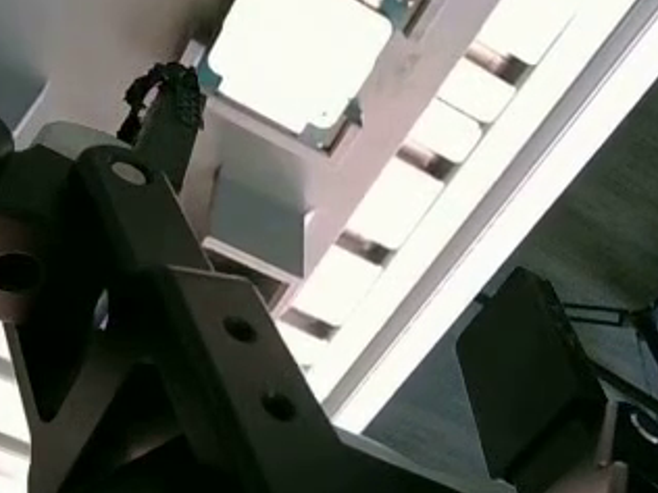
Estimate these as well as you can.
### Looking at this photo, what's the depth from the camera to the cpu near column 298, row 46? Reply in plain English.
The cpu near column 298, row 46 appears at a camera distance of 235 millimeters.

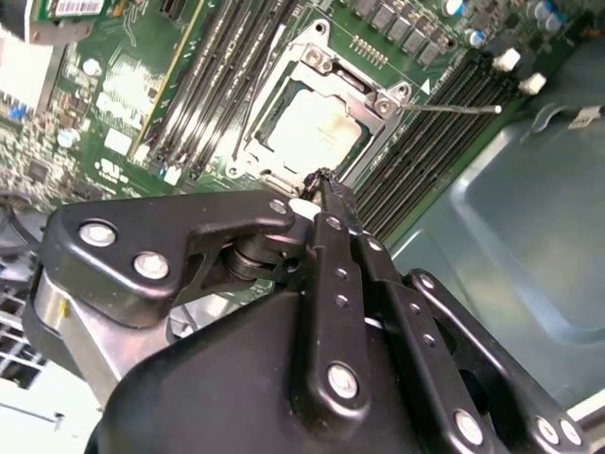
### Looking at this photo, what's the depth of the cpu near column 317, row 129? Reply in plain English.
The cpu near column 317, row 129 appears at a camera distance of 212 millimeters.

